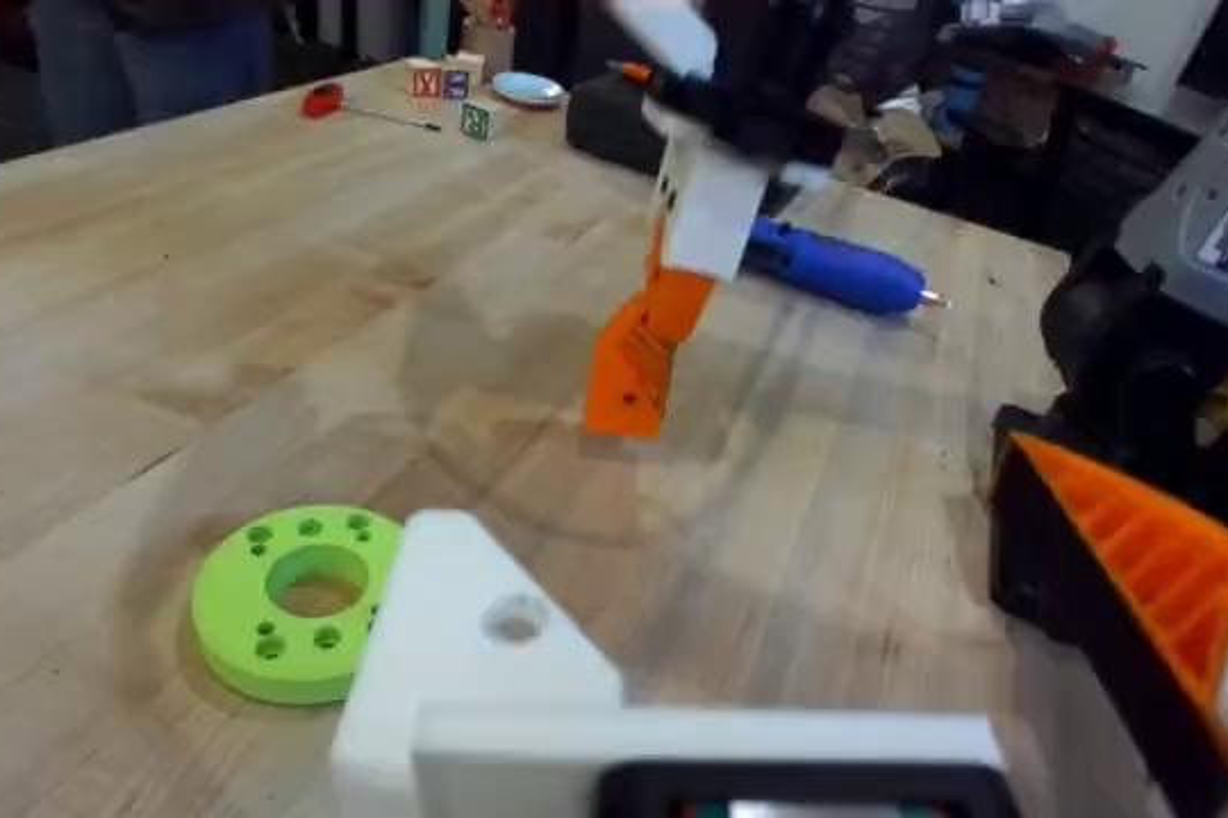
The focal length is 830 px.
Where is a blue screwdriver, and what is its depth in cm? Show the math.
Position in the image: (840, 269)
Edge pixels: (830, 300), (850, 242)
Span in the image = sqrt((850 - 830)^2 + (300 - 242)^2) = 61 px
Physical span: about 4.8 cm
Distance from the camera = focal length * physical span / span in the image = 830 * 4.8 / 61 = 65.3 cm
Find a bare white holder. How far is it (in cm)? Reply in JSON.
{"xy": [483, 660], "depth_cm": 10.0}
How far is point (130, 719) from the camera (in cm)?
28.6
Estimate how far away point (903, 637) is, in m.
0.390
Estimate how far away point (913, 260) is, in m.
0.784
